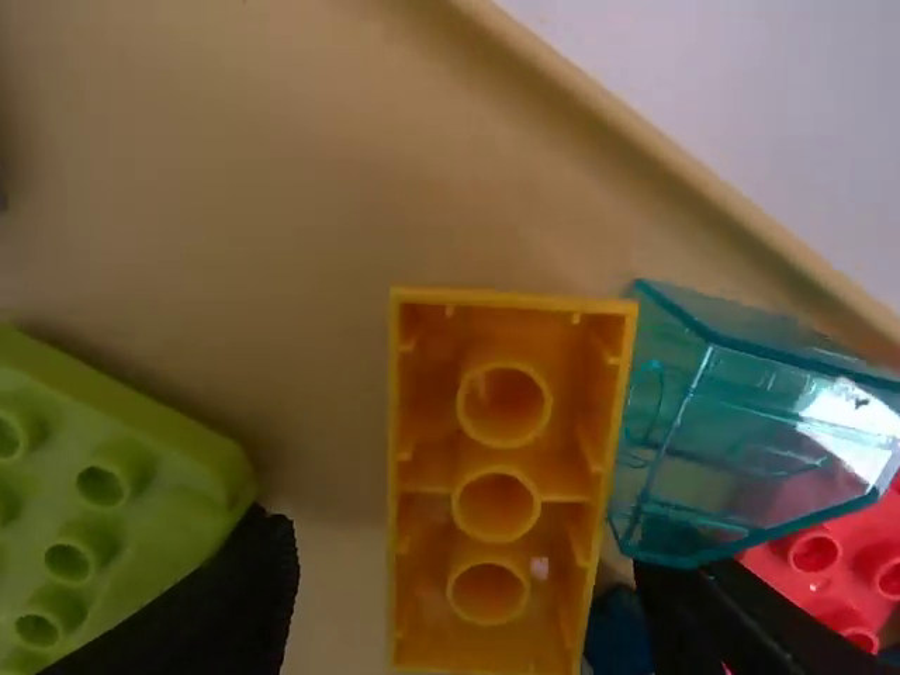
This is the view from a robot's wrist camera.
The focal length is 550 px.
How far left/right, up/down and in/out from the fingertips is the upturned orange-yellow plastic brick at [497, 433]?
A. right: 0.004 m; down: 0.030 m; back: 0.010 m B. right: 0.004 m; up: 0.030 m; back: 0.010 m
Answer: B. right: 0.004 m; up: 0.030 m; back: 0.010 m
Up or down relative to the camera picture to get the arm pointing at the green studded block at [155, 436]?
A. down B. up
Answer: B. up
